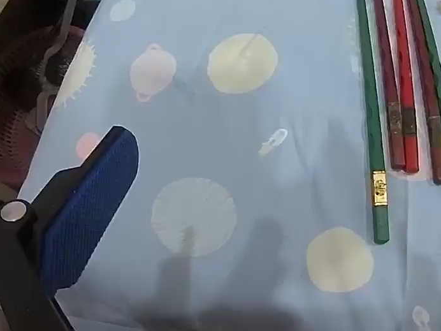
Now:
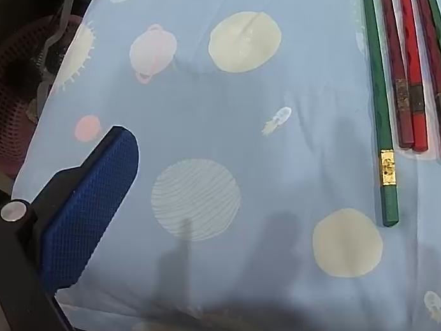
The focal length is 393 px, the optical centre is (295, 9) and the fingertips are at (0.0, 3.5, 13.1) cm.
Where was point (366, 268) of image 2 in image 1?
[357, 284]
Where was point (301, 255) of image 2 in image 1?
[294, 270]
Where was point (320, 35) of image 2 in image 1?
[315, 57]
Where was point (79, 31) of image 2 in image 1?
[80, 49]
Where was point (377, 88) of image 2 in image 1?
[370, 110]
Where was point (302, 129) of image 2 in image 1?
[297, 151]
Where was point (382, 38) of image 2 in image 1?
[376, 61]
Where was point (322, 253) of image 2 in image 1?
[314, 269]
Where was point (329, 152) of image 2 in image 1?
[322, 173]
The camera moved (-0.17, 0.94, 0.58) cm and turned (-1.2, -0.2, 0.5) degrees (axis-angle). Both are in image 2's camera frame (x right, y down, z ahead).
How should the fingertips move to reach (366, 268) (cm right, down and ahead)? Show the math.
Match in image 1: (357, 284)
Lens distortion: too large to triangulate
Depth ~ 15.2 cm
Right of the camera ~ 3.3 cm
Down from the camera ~ 12.0 cm
From the fingertips = (right, down, depth) - fingertips = (3.3, 12.0, 15.2) - (0.0, 3.5, 13.1) = (3.3, 8.5, 2.1) cm
Would closing now pinch that exact spot? no
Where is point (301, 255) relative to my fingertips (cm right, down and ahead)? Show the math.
Match in image 1: (294, 270)
Lens distortion: too large to triangulate
Depth ~ 16.0 cm
Right of the camera ~ 0.3 cm
Down from the camera ~ 11.6 cm
From the fingertips = (right, down, depth) - fingertips = (0.3, 11.6, 16.0) - (0.0, 3.5, 13.1) = (0.3, 8.1, 2.9) cm
Would closing now pinch that exact spot? no
